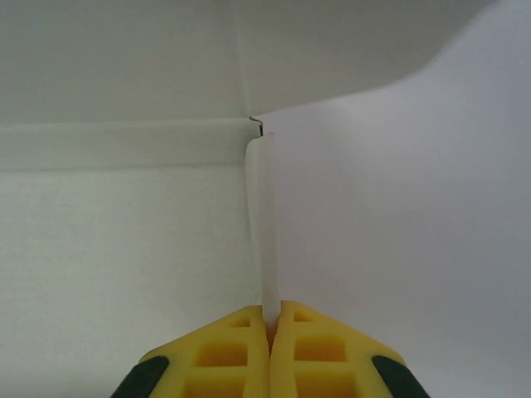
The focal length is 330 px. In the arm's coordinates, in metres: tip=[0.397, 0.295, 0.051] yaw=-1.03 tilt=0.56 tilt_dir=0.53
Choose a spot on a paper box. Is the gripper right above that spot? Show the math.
Paper box: pixel (124, 231)
Spot straight below the gripper: (269, 303)
Gap right in the image: about -0.054 m
Gap up in the image: about 0.027 m
Image right, in the arm's axes = (cos(yaw), sin(yaw)) = (cos(-1.03), sin(-1.03)) = (0.515, -0.857)
Image up, in the arm's axes = (-sin(yaw), cos(yaw)) = (0.857, 0.515)
Move = gap right * image right + gap up * image up = -0.054 * (0.515, -0.857) + 0.027 * (0.857, 0.515) = (-0.005, 0.060) m
Goal = tip + move = (0.397, 0.295) + (-0.005, 0.060) = (0.392, 0.355) m
Length of the move = sqrt((-0.005)^2 + 0.060^2) = 0.060 m
Lined up (within 0.02 m)? 0.060 >= 0.02, so no
